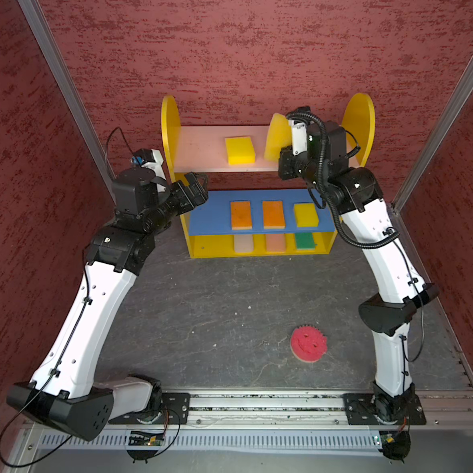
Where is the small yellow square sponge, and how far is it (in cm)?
(307, 217), 96.2 cm
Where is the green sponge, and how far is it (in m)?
(304, 239), 1.079 m
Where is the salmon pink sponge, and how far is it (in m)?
(275, 242), 1.059 m
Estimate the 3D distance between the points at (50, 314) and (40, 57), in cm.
71.6
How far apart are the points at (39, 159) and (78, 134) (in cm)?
23.1
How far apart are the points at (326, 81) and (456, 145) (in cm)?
48.0
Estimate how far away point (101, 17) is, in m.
0.76
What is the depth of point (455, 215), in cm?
94.1
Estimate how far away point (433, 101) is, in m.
0.94
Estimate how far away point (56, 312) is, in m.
0.85
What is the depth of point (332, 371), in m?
0.82
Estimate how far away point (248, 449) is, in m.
0.70
